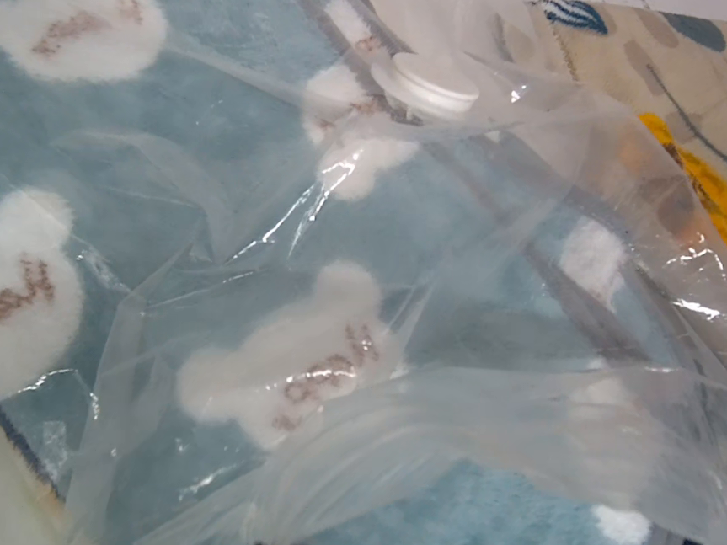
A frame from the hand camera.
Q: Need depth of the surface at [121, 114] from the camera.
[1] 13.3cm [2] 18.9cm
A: [2] 18.9cm
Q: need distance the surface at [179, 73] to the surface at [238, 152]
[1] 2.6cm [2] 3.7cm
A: [2] 3.7cm
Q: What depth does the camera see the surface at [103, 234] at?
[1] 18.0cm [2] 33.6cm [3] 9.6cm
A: [1] 18.0cm
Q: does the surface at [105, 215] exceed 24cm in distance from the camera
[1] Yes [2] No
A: [2] No
